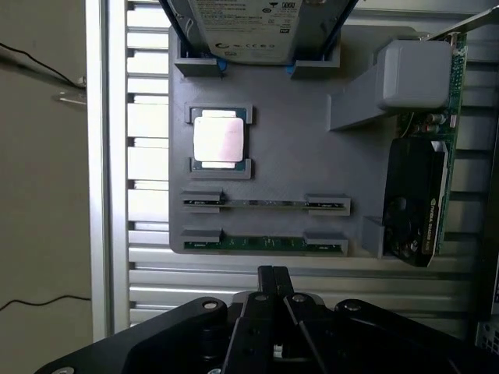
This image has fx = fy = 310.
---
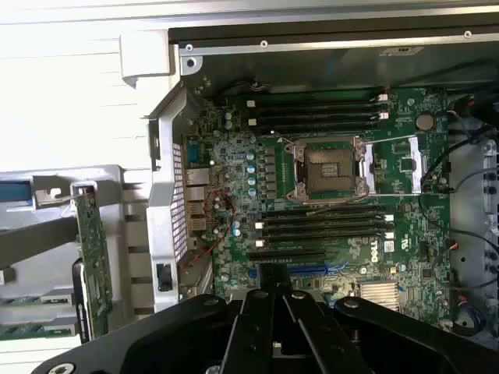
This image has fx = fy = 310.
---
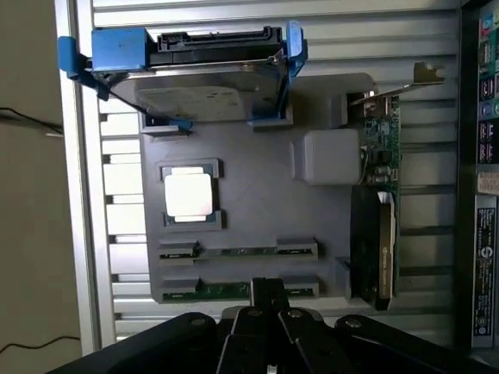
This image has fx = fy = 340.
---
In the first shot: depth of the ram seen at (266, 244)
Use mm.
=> 272
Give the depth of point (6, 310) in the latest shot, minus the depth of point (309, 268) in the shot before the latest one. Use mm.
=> 893
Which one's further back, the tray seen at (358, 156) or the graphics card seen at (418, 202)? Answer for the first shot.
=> tray
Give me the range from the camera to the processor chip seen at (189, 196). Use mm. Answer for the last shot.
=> 307
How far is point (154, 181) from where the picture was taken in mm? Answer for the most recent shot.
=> 321
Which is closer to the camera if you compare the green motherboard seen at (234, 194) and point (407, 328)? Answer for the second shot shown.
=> point (407, 328)
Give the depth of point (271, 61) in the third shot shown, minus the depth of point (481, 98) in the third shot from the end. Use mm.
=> -114
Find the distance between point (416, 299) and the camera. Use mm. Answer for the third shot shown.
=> 332
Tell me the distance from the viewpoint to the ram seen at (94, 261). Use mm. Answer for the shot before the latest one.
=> 325
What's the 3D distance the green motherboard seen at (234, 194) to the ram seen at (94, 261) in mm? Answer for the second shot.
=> 167
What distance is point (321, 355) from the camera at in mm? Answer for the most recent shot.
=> 84
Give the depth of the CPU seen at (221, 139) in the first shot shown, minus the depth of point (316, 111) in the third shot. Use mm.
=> -50
